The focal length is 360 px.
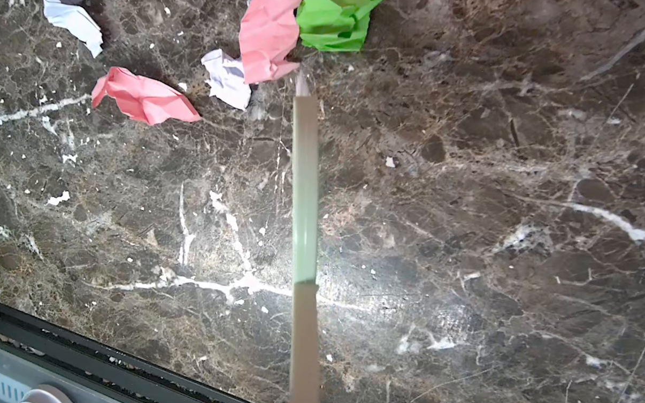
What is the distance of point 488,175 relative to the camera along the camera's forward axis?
0.820ft

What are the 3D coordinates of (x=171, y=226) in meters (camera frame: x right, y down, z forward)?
(-0.138, 0.022, 0.319)

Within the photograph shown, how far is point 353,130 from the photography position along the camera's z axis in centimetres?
26.8

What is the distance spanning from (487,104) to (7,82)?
1.409ft

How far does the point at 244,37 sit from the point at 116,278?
25.2cm

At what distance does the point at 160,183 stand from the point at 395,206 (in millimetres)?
205

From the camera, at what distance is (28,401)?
1.212 ft

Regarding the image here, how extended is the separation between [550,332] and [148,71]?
359 millimetres

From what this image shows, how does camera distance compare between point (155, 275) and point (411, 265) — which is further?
point (155, 275)

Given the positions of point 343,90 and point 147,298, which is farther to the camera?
point 147,298

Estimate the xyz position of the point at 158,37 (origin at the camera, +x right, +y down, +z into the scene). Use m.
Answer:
(-0.136, -0.125, 0.294)

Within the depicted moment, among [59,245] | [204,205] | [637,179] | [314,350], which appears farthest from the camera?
[59,245]

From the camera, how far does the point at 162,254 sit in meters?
0.326

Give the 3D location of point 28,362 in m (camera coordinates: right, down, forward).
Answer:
(-0.351, 0.179, 0.397)

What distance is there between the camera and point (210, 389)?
33.6cm

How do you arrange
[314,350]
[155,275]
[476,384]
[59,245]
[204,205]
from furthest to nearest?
1. [59,245]
2. [155,275]
3. [204,205]
4. [476,384]
5. [314,350]

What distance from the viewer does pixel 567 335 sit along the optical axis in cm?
25.3

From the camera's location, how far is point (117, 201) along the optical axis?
12.97 inches

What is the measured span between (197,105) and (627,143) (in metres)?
0.295

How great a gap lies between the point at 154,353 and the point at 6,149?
0.820 ft

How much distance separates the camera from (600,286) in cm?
24.4

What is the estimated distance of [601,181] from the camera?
235 mm
